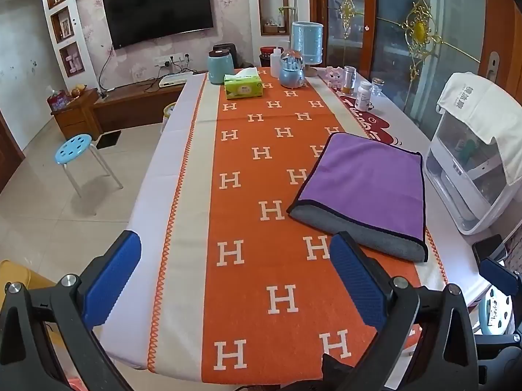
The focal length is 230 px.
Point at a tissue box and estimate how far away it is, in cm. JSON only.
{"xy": [238, 85], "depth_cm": 75.9}
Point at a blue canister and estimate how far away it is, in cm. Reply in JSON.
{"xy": [220, 63], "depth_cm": 85.8}
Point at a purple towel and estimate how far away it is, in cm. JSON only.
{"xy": [363, 187], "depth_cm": 42.9}
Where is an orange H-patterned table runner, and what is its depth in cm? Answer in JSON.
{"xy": [259, 282], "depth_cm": 32.0}
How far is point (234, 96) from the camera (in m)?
0.786
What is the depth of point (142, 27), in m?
1.839
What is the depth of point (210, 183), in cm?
49.3
